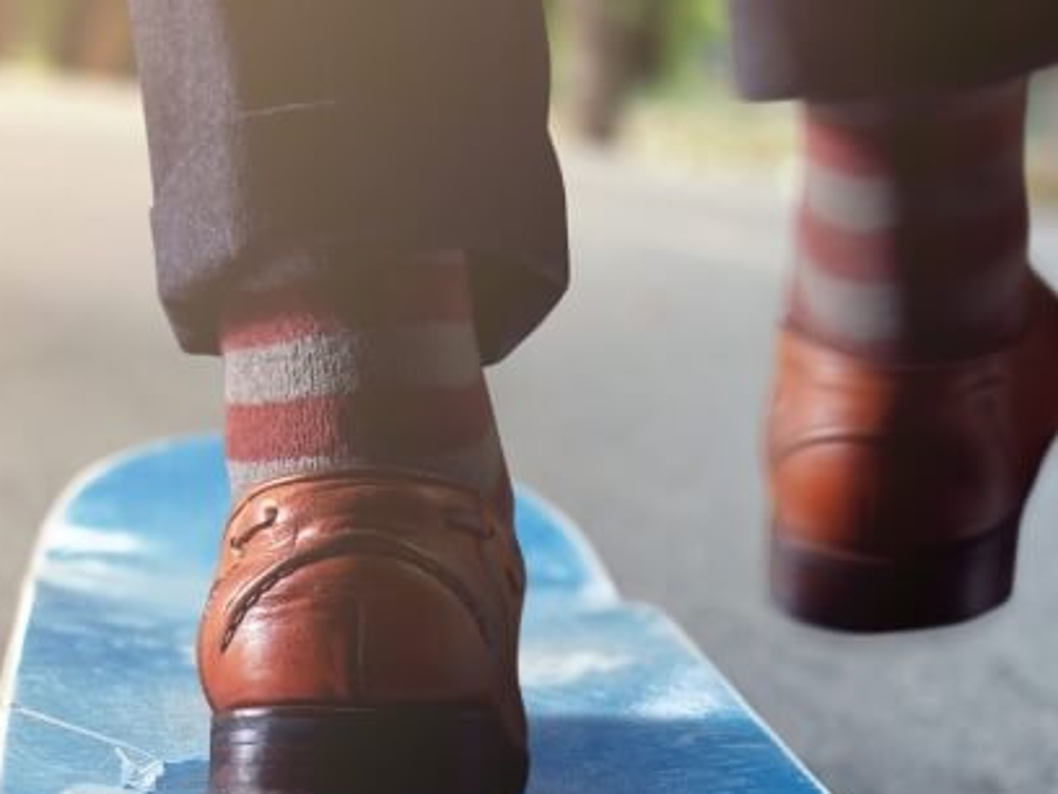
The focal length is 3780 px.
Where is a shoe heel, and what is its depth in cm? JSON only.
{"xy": [361, 769], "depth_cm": 90.8}
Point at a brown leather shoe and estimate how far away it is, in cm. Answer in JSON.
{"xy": [364, 657], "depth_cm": 90.8}
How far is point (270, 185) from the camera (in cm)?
94.0
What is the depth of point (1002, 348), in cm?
118.7
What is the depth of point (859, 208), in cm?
119.5
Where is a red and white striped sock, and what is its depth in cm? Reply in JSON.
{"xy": [361, 380], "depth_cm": 94.5}
